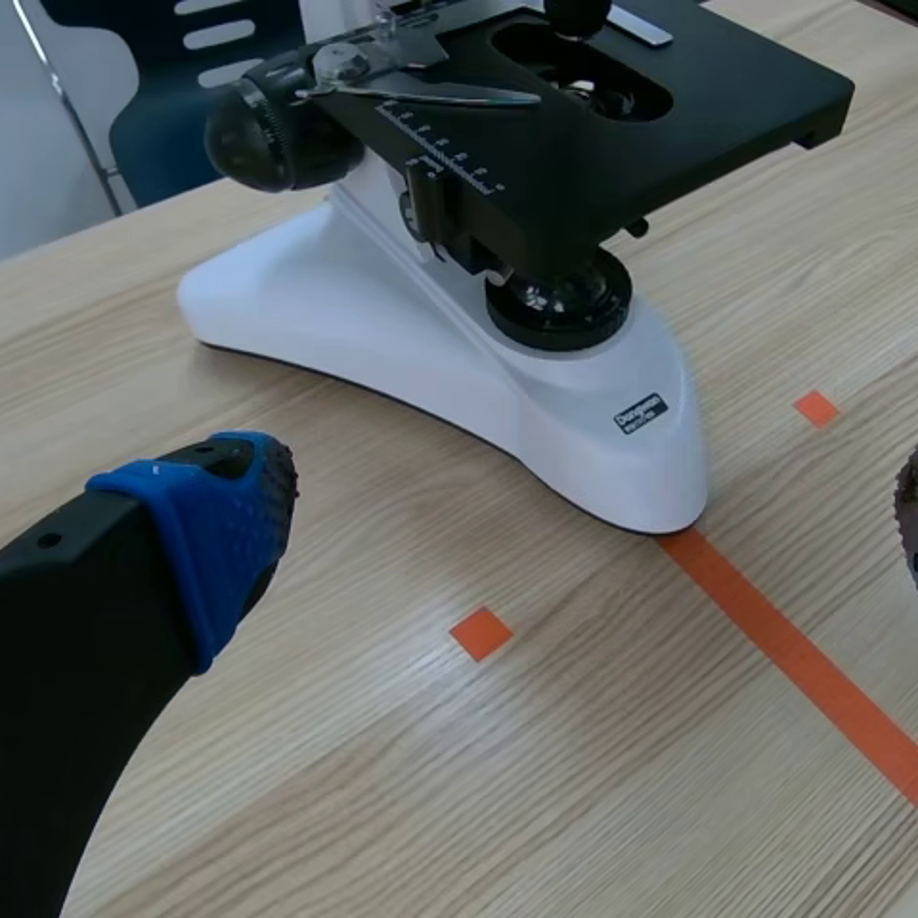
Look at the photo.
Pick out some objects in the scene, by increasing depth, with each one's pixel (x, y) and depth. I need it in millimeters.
- white and black microscope: [479, 159], 224 mm
- orange square sticker: [480, 633], 325 mm
- orange square sticker: [815, 406], 404 mm
- dark blue chair: [157, 146], 1108 mm

